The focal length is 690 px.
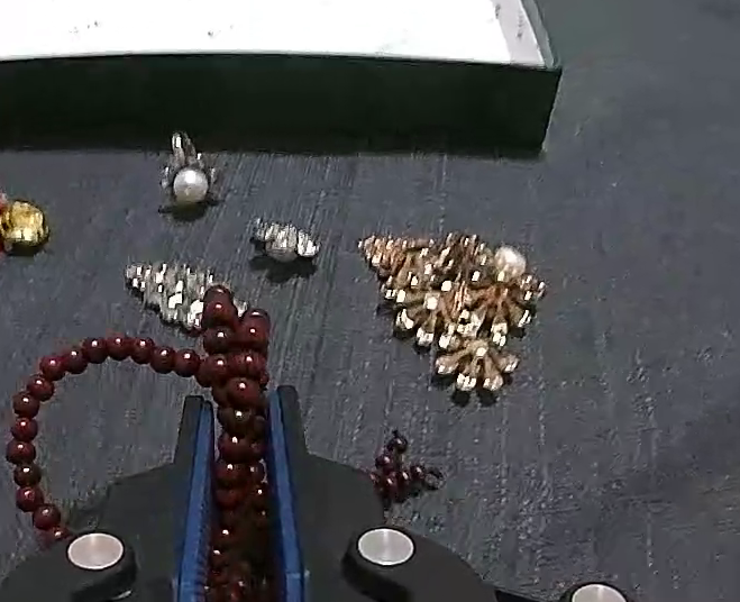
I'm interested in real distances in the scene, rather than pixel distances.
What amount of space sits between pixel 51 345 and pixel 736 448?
197 millimetres

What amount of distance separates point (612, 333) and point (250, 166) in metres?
0.13

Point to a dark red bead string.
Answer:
[233, 392]

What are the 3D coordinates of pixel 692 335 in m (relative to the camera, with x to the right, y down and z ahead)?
(0.100, 0.012, 0.197)

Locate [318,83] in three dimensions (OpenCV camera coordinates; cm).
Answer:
(-1.6, -7.4, 22.7)

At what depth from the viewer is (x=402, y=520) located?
0.16m

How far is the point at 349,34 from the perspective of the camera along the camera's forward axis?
294 millimetres

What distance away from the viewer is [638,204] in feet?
0.76

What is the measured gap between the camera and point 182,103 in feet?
0.76

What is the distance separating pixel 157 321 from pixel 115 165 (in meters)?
0.07

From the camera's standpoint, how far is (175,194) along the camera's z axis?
8.33 inches

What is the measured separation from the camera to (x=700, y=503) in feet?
0.53

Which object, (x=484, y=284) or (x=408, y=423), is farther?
(x=484, y=284)

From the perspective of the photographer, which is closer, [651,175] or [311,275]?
[311,275]

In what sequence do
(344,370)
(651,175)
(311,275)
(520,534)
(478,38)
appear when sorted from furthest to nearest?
(478,38), (651,175), (311,275), (344,370), (520,534)

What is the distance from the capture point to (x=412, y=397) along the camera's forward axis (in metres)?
0.18

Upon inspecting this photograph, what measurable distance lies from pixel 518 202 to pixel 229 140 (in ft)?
0.35

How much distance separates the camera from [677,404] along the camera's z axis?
0.18 metres
